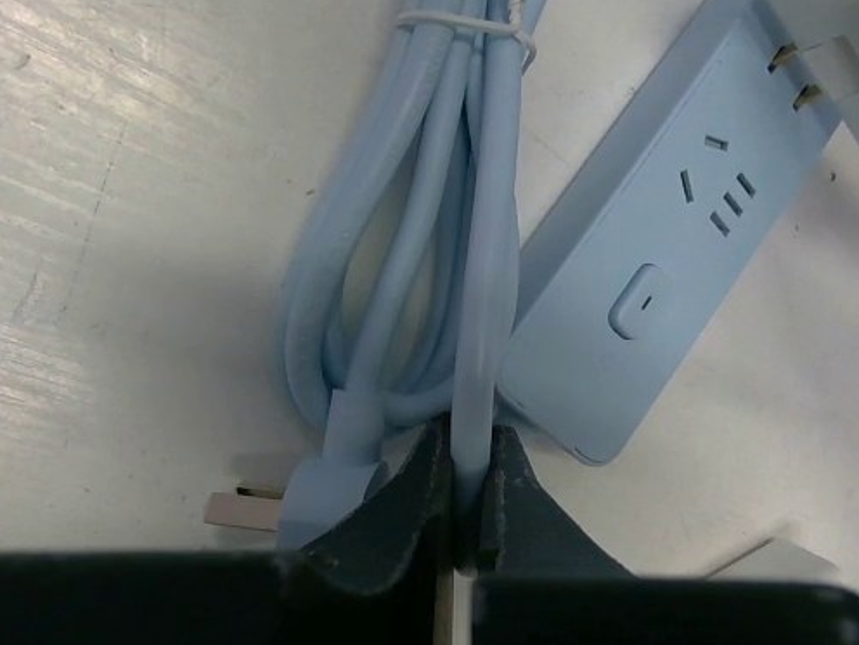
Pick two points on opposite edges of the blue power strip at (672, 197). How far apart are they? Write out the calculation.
Physical size ≈ 4.7 cm
Edges: (600, 147), (752, 252)
Size in pixels = sqrt((752 - 600)^2 + (252 - 147)^2) = 185 px
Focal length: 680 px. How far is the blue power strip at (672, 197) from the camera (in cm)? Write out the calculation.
Distance from the camera = focal length * physical size / size in pixels = 680 * 4.7 / 185 = 17.3 cm
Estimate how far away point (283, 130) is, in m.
0.140
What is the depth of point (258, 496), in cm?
14.9
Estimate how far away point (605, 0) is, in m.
0.171
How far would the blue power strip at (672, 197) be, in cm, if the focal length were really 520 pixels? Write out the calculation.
Distance from the camera = focal length * physical size / size in pixels = 520 * 4.7 / 185 = 13.2 cm
